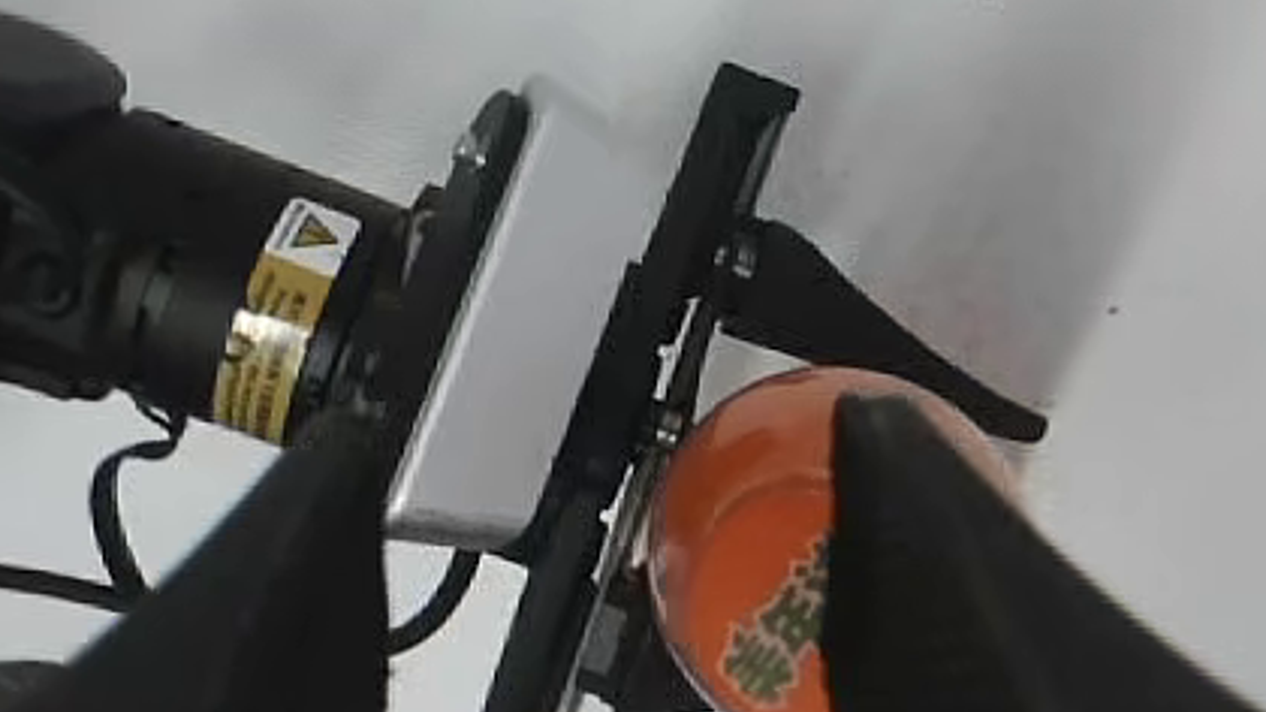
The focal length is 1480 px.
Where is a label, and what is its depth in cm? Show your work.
Location: (311, 239)
Edges: (237, 430), (320, 206)
Size in pixels = √((320 − 237)² + (430 − 206)²) = 239 px
True size ≈ 4.7 cm
Depth = focal length × true size ÷ size in pixels = 1480 × 4.7 ÷ 239 = 29.1 cm
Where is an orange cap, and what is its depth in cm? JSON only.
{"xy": [743, 520], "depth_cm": 18.2}
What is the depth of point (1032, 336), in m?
0.404
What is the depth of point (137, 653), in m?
0.082
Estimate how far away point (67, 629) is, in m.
0.451
